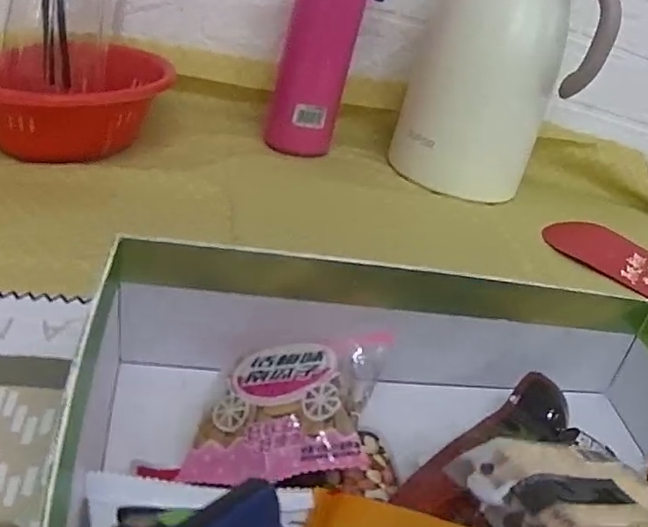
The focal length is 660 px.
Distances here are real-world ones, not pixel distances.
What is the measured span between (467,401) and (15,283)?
0.261 metres

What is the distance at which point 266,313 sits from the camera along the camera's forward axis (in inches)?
11.79

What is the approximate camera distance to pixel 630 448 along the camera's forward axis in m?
0.315

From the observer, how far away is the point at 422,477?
23.5cm

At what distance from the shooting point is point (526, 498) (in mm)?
204

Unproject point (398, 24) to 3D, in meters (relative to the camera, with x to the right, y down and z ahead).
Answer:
(0.064, -0.237, 0.621)

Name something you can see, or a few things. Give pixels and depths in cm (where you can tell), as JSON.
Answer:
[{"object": "clear cracker pack", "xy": [568, 491]}, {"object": "cream jug", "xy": [497, 63], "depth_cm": 53.4}, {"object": "glass carafe", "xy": [80, 13]}, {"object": "pink biscuit bag", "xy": [286, 411], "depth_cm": 24.4}, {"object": "pink flask", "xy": [326, 46], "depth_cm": 55.3}]

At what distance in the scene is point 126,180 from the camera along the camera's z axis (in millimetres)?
476

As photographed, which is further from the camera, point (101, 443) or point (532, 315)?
point (532, 315)

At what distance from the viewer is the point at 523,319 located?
0.319 metres

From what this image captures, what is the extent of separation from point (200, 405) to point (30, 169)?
0.919 ft

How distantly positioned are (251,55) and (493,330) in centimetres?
41.7

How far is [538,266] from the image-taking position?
50.0 cm

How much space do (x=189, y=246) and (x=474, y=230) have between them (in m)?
0.315

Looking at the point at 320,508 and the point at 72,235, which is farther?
the point at 72,235

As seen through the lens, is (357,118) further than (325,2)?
Yes

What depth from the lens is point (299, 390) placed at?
0.814 feet

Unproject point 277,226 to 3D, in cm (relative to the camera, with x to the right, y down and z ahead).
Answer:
(-3.3, -2.6, 46.4)
